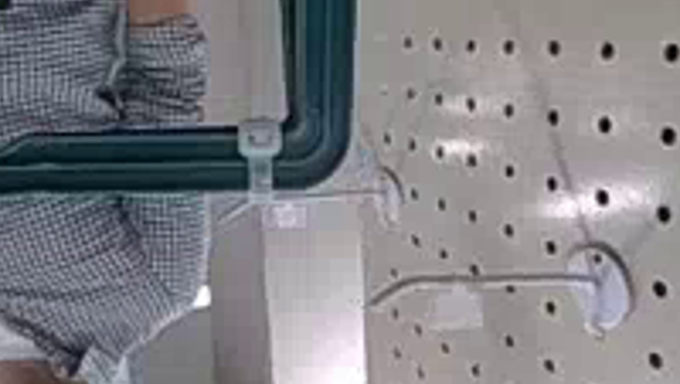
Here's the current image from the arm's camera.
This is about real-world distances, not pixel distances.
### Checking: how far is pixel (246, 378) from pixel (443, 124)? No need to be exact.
Roughly 2.4 metres.

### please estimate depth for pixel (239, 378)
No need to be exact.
Roughly 2.7 metres.

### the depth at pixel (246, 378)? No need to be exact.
Roughly 2.7 metres.

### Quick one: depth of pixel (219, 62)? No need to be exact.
Roughly 2.8 metres.

